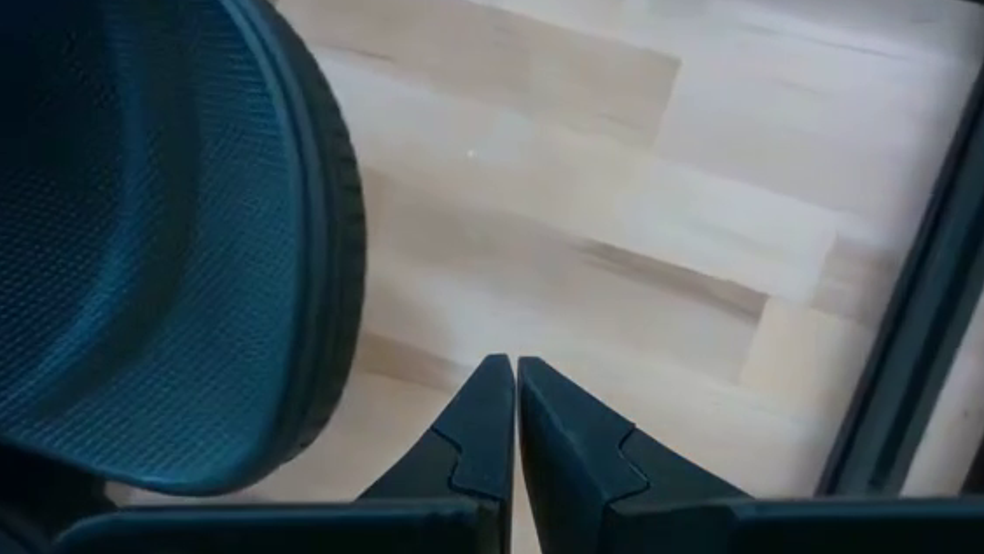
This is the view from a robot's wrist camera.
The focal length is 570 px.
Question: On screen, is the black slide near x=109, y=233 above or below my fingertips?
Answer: above

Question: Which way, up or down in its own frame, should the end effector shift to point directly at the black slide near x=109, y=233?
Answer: up

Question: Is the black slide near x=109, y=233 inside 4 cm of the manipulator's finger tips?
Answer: no

